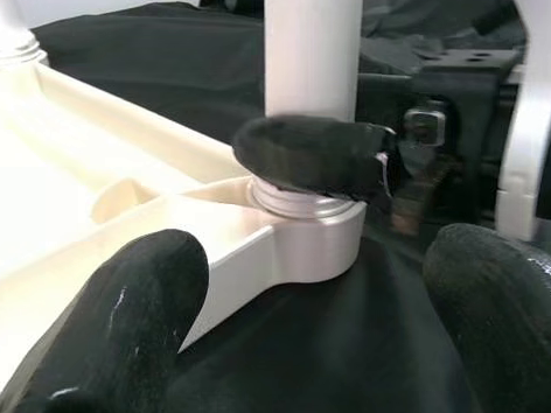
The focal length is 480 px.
Point (453, 179) further away than the corner socket at (305, 240)? True or false?
False
Depth of point (517, 338) from the viewer? [millimeters] Roughly is fine. Don't use digits.
Sixty-six millimetres
What distance is there between the corner socket at (305, 240) and point (472, 114)? [millimeters] Roughly is fine. Don't use digits.
Seventy-eight millimetres
What's the depth of point (550, 329) in this frame? [millimeters] Roughly is fine. Don't use digits.
Sixty-two millimetres
distance from point (517, 338) to point (453, 179)? [millimeters] Roughly is fine. Don't use digits.
Ninety-five millimetres
What's the distance between point (382, 182) and point (550, 329)? [millimeters] Roughly is fine. Don't use digits.
Ninety-one millimetres
